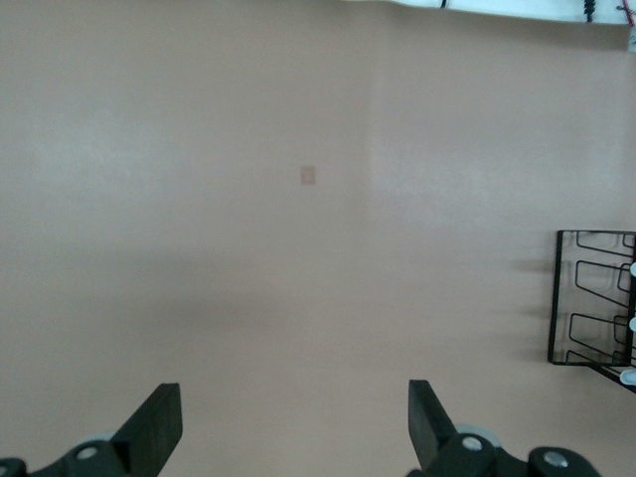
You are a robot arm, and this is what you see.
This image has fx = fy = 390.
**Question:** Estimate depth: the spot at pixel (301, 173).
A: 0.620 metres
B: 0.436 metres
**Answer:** A

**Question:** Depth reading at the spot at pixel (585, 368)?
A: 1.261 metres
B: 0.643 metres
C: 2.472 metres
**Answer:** B

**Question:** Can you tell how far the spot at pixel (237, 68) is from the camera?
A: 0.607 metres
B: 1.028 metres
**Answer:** A

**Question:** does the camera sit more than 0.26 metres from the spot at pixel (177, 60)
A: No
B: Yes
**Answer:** B

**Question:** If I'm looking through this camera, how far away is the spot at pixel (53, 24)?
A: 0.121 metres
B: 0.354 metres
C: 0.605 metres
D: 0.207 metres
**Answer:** C

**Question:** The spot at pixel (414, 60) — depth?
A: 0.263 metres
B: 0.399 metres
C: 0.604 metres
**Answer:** C

